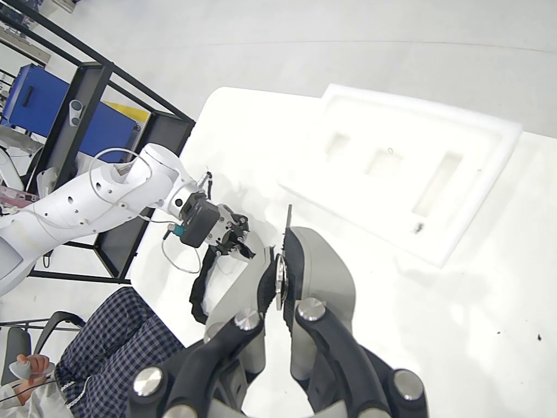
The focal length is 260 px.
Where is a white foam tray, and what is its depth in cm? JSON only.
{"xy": [406, 169], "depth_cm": 38.5}
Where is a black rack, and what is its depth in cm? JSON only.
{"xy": [167, 129], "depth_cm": 114.3}
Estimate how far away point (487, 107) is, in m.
0.868
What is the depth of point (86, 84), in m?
0.888
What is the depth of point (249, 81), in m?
1.481
